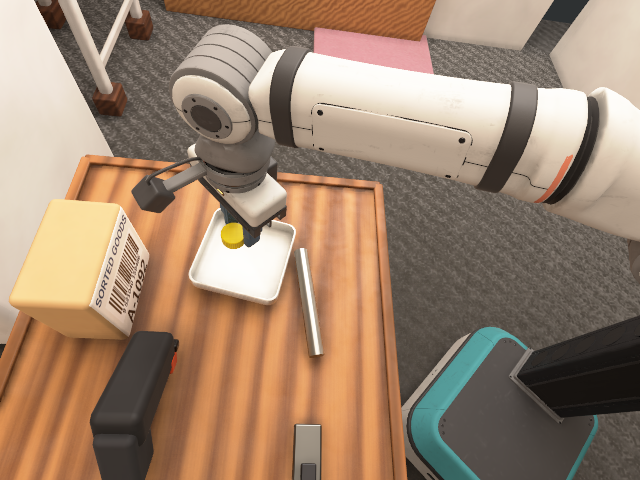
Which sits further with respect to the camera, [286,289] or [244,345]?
[286,289]

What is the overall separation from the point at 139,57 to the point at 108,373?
196.3cm

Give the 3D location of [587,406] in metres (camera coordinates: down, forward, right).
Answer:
(0.431, 0.980, 0.692)

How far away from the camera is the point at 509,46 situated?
2.430 m

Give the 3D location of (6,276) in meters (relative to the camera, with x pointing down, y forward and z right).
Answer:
(0.094, 0.975, -0.808)

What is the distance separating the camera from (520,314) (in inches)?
61.12

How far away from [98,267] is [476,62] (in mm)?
2530

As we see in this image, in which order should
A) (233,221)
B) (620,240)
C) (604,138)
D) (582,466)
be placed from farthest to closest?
(620,240)
(582,466)
(233,221)
(604,138)

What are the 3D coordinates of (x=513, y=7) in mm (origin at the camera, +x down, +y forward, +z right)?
(-1360, 2214, 1132)

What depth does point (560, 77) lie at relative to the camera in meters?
2.358

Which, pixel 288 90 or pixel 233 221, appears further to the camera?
pixel 233 221

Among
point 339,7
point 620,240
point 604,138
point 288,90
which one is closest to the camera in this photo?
point 604,138

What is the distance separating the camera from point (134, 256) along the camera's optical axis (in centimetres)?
49.7

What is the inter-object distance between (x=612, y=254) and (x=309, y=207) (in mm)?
1784

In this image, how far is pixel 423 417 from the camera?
1091 mm

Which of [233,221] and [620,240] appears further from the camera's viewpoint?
[620,240]

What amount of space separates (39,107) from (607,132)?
1303mm

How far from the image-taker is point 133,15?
193.3cm

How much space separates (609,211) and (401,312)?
1.282 m

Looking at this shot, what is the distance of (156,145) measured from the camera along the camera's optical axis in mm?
1707

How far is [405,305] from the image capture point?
1503mm

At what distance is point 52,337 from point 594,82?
104.48 inches

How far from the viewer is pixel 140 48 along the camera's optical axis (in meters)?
1.989
